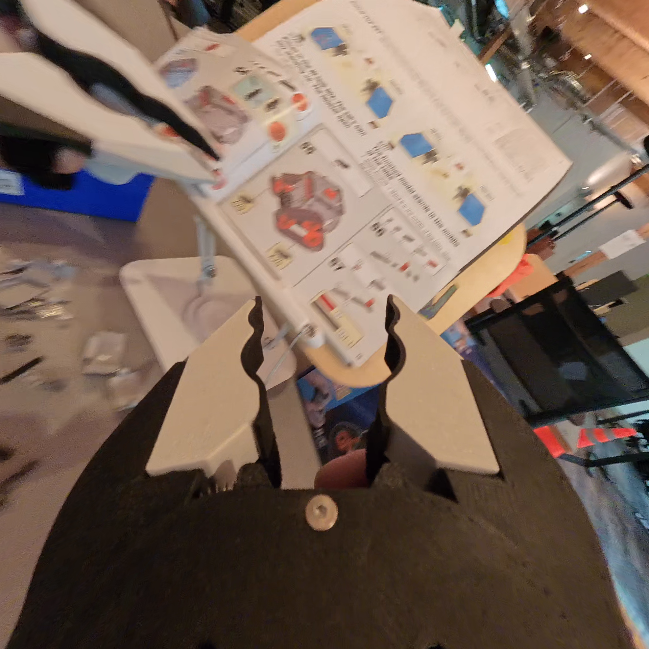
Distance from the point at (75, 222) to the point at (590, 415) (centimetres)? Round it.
539 cm
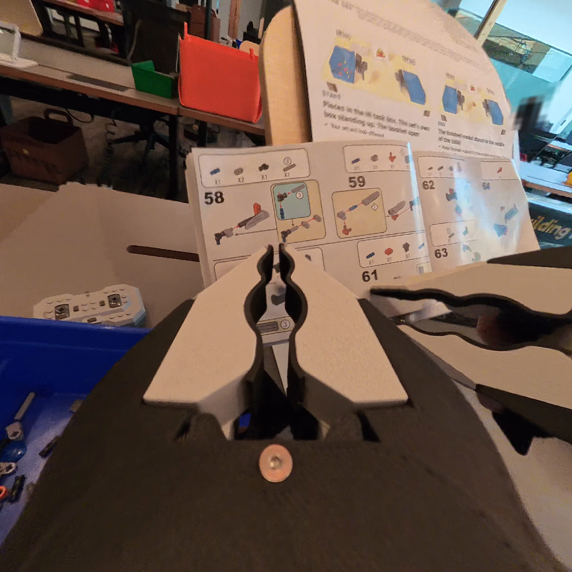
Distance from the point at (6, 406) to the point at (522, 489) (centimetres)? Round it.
52 cm
